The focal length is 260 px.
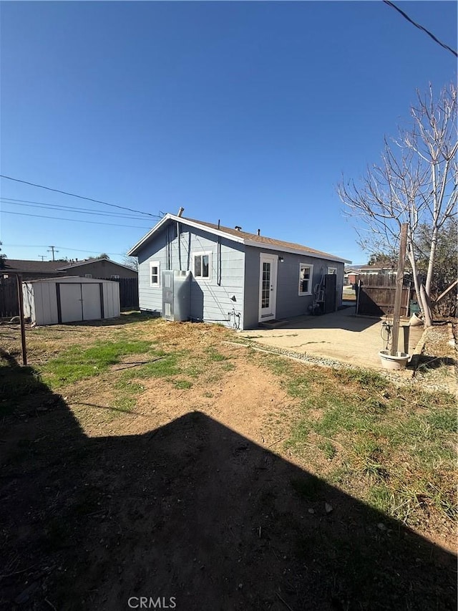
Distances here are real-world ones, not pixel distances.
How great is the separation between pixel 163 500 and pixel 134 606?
690 millimetres

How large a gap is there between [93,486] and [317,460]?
200 centimetres

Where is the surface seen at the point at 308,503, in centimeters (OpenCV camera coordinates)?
(61, 153, 203)

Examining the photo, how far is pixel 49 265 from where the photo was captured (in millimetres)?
24953

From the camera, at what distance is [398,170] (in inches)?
345

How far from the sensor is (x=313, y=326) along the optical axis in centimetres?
943

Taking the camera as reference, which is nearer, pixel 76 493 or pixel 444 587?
pixel 444 587

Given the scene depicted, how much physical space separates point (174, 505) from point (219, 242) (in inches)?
325

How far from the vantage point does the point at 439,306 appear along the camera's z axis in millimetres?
11070

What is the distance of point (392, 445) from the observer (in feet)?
8.87

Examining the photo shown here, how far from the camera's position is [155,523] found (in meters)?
1.88

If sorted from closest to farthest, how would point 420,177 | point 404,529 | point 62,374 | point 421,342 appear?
point 404,529 < point 62,374 < point 421,342 < point 420,177

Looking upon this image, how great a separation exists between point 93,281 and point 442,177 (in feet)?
44.3

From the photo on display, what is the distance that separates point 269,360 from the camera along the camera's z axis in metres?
5.56

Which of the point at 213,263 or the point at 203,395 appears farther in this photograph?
the point at 213,263

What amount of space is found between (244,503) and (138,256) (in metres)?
13.1

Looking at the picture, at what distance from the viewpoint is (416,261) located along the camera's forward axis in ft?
41.3

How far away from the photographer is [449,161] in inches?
313

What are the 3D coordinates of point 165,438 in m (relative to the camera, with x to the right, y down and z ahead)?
(-0.70, 1.46, 2.92)

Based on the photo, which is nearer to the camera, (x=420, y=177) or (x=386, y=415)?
(x=386, y=415)

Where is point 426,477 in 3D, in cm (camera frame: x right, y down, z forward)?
(170, 148, 227)

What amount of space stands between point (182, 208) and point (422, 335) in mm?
9663

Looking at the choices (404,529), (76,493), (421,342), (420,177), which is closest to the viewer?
(404,529)
